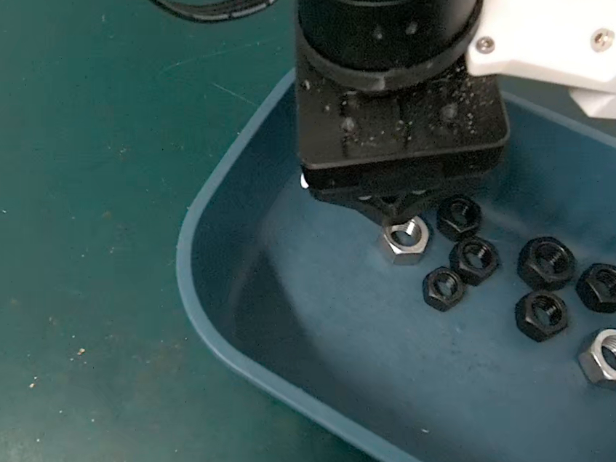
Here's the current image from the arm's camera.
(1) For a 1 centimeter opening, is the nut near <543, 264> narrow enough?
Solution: no
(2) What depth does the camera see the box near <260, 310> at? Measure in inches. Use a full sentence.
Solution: The camera is separated from the box near <260, 310> by 9.7 inches.
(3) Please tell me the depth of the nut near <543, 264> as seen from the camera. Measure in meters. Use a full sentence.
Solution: The z-distance from the camera to the nut near <543, 264> is 0.263 meters.
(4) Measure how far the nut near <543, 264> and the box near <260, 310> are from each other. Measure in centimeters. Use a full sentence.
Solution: The estimated distance from the box near <260, 310> to the nut near <543, 264> is 15.4 centimeters.
